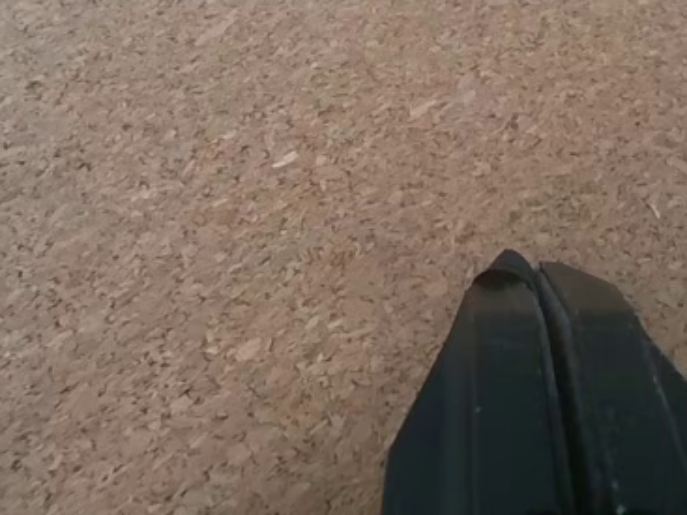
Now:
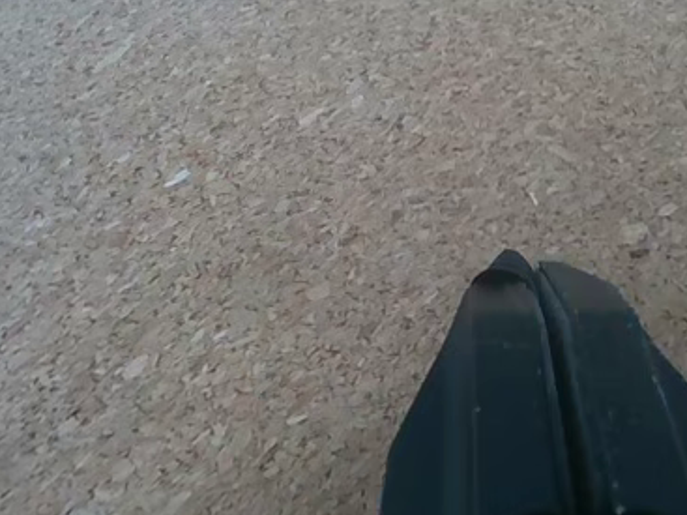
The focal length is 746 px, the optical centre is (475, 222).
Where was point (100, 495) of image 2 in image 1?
[214, 479]
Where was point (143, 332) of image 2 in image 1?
[254, 315]
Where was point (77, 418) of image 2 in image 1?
[188, 398]
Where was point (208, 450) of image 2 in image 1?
[325, 442]
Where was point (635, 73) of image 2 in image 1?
out of view
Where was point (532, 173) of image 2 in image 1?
[652, 184]
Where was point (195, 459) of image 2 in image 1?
[312, 451]
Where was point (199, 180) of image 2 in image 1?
[308, 164]
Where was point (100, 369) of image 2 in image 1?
[210, 350]
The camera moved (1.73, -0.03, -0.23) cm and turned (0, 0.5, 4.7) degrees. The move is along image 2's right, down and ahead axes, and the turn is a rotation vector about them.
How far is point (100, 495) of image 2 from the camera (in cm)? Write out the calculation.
Same point in image 1: (214, 479)
Lens distortion: small
Without the rotation = (214, 479) rotated by (0, -0.5, -4.7) degrees = (229, 501)
Parallax in x = 229 - 100 = 129 px
Pixels from centre = 229 - 475 = -246 px
Depth = (focal length * move right - pixels from centre * move ahead) / parallax = (746 * 1.73 - (-246) * (-0.23)) / 129 = (1290.58 - 56.58) / 129 = 1234 / 129 = 9.6 cm
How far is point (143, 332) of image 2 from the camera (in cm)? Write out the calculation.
Same point in image 1: (254, 315)
Lens distortion: small
Without the rotation = (254, 315) rotated by (0, -0.5, -4.7) degrees = (255, 333)
Parallax in x = 255 - 143 = 112 px
Pixels from centre = 255 - 475 = -220 px
Depth = (focal length * move right - pixels from centre * move ahead) / parallax = (746 * 1.73 - (-220) * (-0.23)) / 112 = (1290.58 - 50.6) / 112 = 1239.98 / 112 = 11.1 cm
